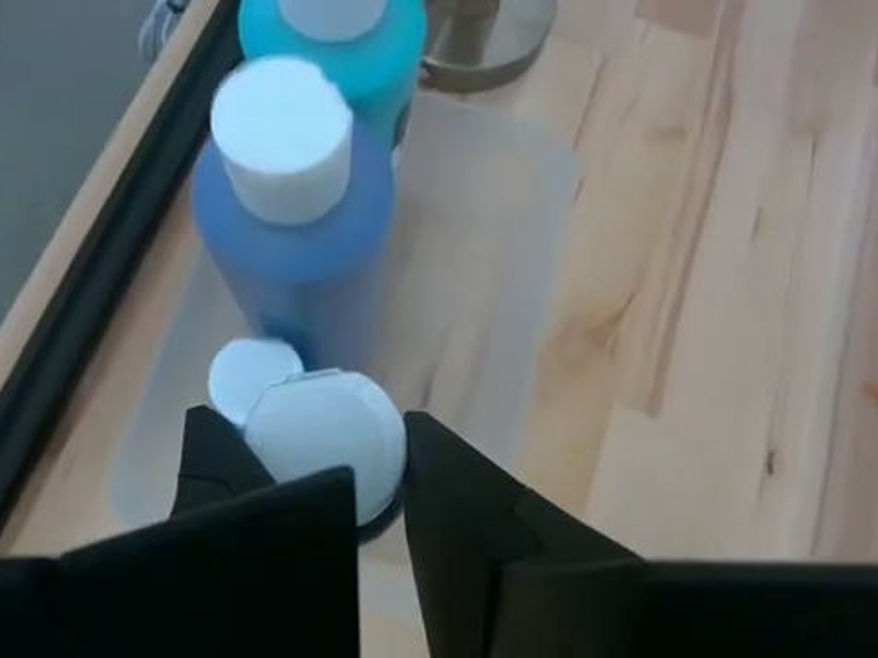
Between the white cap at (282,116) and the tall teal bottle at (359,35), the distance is 46 millimeters.
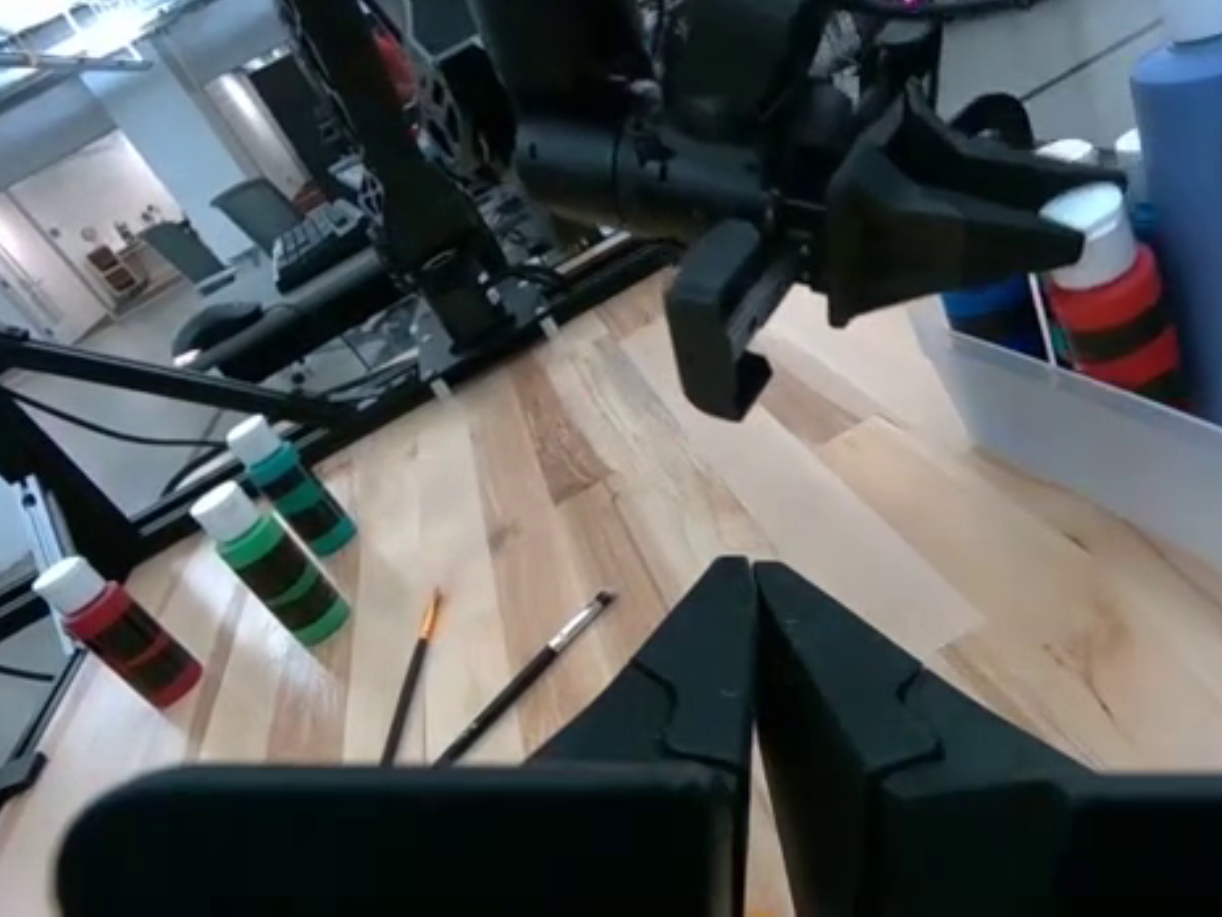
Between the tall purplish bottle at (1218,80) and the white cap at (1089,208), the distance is 46 millimeters.
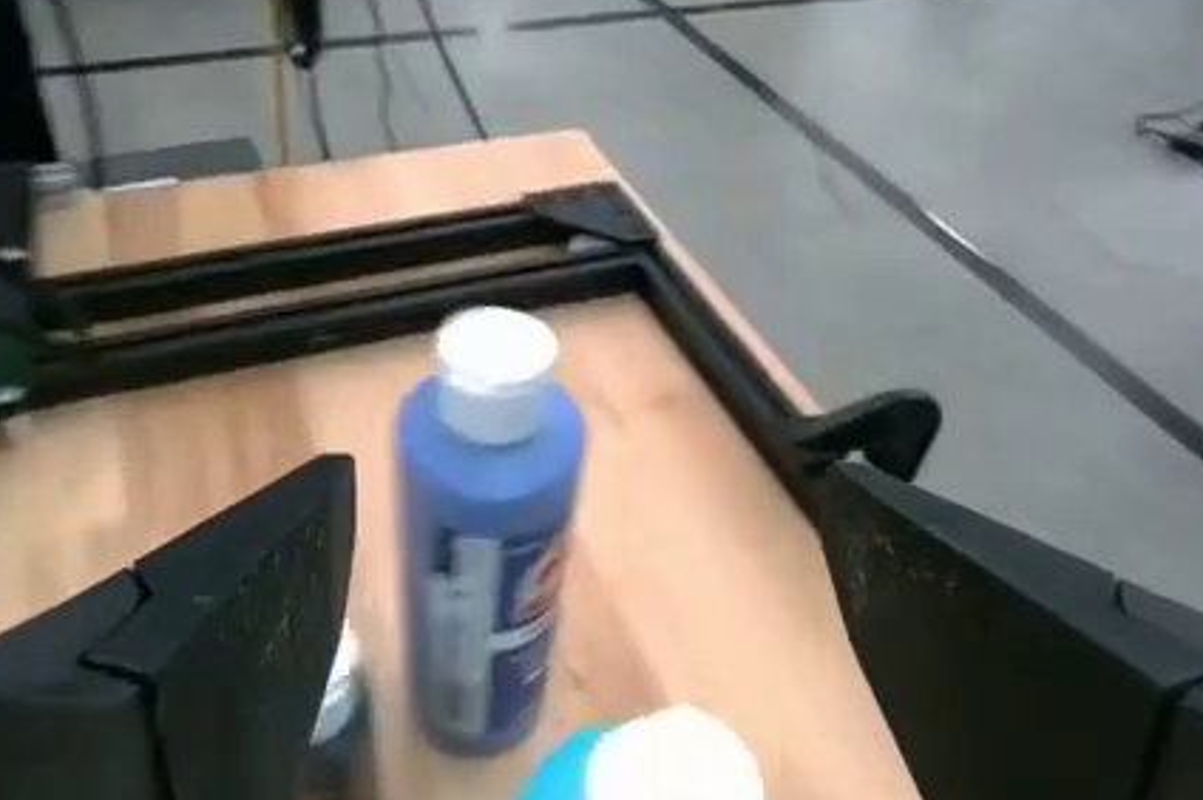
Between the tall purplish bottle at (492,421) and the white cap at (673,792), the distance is 96 millimeters.
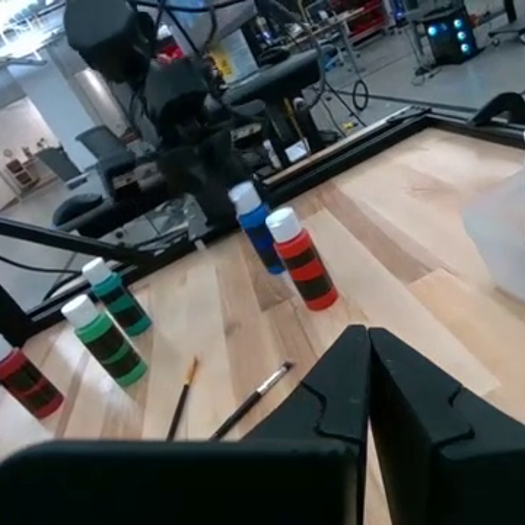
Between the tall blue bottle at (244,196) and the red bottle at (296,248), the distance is 97 millimeters.
